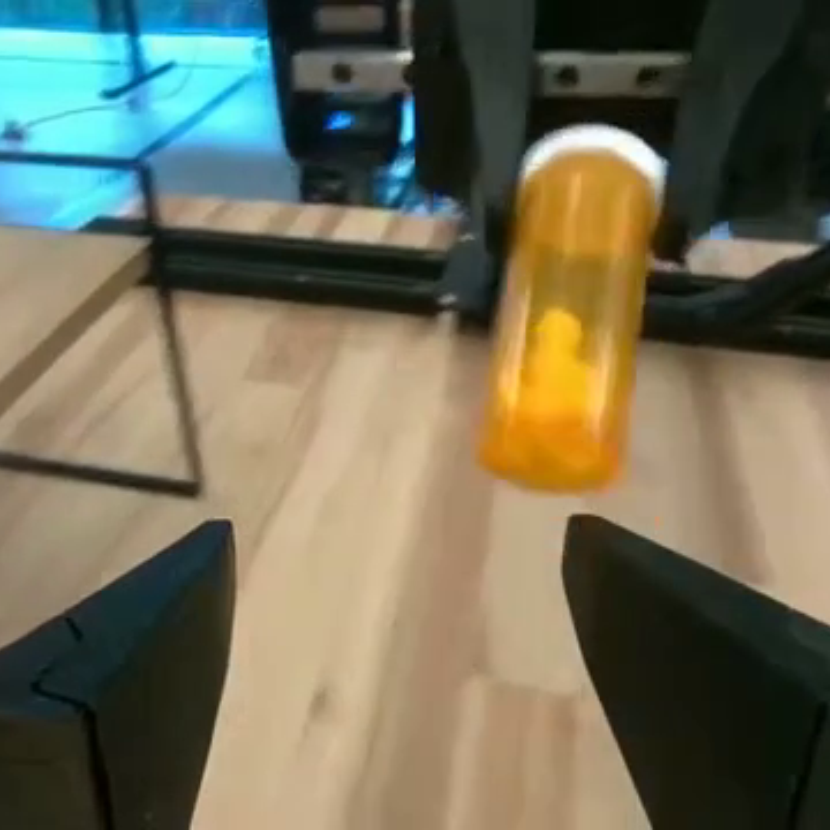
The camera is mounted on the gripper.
Prompt: To keep the orange medicine bottle at (x=570, y=300) in the shot while discarding one half, right or left, which half goes?
Response: Left.

Prompt: To get the orange medicine bottle at (x=570, y=300) more centred, should the arm rotate the camera a bit right?
Response: Yes.

